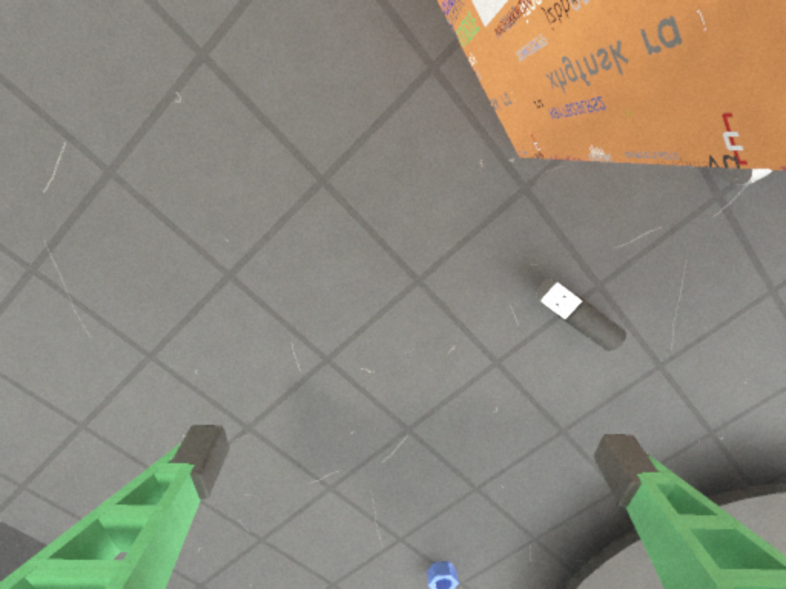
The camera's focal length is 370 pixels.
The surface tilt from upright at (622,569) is 90 deg.
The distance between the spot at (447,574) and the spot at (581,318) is 0.144 m.
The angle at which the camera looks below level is 69 deg.
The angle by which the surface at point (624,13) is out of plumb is 0 deg.
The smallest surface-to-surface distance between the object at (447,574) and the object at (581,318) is 0.133 m.
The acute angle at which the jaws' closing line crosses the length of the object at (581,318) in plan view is 33 deg.
